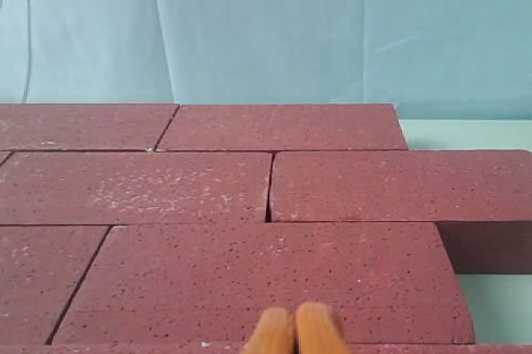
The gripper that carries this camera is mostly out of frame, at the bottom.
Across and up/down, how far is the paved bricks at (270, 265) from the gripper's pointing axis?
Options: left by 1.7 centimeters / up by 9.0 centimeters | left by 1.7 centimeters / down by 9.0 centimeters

left by 1.7 centimeters / down by 9.0 centimeters

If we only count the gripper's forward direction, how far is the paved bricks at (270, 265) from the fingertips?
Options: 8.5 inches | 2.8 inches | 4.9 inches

8.5 inches

